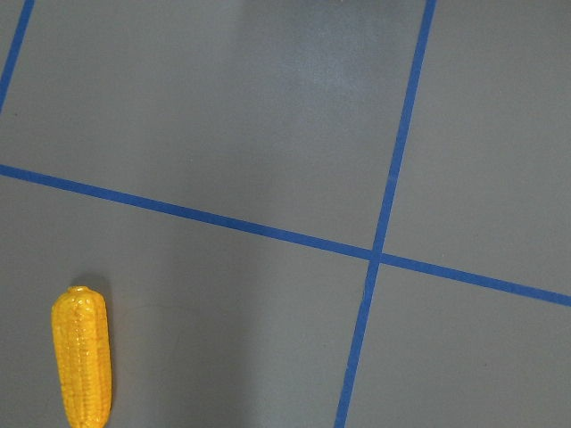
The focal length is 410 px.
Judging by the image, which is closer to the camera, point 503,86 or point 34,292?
point 34,292

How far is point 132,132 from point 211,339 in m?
0.222

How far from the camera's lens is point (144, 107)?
0.418 metres

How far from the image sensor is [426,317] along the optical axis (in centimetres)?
41.2

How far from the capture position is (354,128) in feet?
1.389

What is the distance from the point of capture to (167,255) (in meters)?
0.408

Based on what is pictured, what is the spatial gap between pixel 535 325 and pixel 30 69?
575mm

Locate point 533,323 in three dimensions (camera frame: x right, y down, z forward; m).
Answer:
(0.251, 0.112, 0.415)

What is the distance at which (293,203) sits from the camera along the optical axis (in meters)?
0.416

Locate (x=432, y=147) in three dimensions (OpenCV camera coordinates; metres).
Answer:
(0.151, -0.067, 0.425)

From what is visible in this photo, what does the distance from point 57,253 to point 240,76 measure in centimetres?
25.5

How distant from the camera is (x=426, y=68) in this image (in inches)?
16.96

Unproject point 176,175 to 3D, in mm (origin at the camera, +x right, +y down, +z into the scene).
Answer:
(-110, -38, 414)

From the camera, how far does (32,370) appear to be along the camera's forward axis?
0.396 m

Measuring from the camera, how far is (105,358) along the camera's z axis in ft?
1.251

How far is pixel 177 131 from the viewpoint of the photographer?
417 millimetres

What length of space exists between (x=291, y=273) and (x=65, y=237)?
0.226 meters

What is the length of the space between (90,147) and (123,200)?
6.3 centimetres

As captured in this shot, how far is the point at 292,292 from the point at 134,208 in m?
0.179

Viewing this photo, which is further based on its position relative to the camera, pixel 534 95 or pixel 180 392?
pixel 534 95
